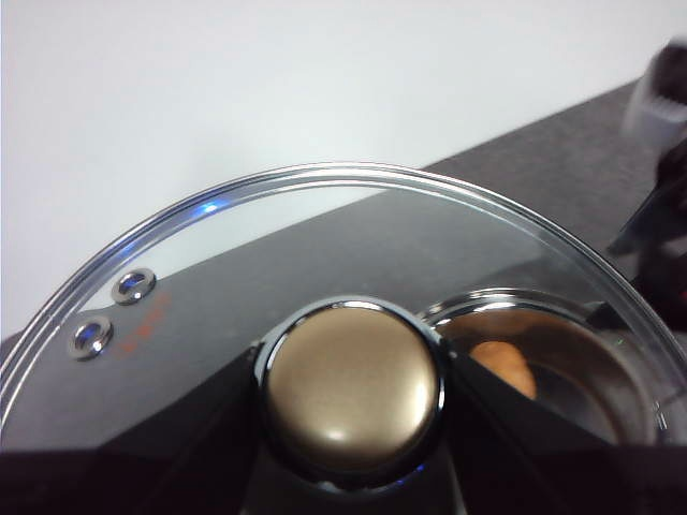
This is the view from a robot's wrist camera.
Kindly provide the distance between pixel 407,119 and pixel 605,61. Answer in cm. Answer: 43.7 centimeters
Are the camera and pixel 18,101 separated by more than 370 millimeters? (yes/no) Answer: Yes
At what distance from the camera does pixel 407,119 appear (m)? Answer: 0.852 meters
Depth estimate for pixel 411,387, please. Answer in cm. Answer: 10.4 centimeters
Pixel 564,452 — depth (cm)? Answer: 7.2 centimeters
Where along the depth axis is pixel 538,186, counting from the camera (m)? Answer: 0.845 meters
